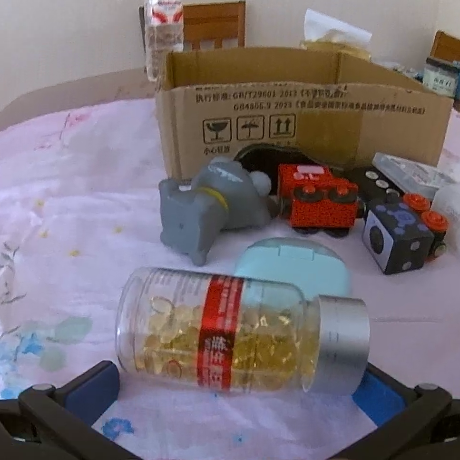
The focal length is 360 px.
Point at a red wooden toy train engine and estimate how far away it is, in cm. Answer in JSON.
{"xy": [315, 198], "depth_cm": 20.3}
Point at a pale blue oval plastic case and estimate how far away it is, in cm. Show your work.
Pixel: (301, 263)
Edges: (247, 248), (350, 283)
Size in pixels = sqrt((350 - 247)^2 + (283 - 248)^2) = 109 px
Real size ≈ 5.5 cm
Distance from the camera = focal length * real size / size in pixels = 360 * 5.5 / 109 = 18.2 cm
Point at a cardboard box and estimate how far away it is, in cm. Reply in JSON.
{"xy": [341, 108], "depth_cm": 23.5}
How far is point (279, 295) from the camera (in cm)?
12.9
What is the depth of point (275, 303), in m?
0.125
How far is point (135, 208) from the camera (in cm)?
23.9
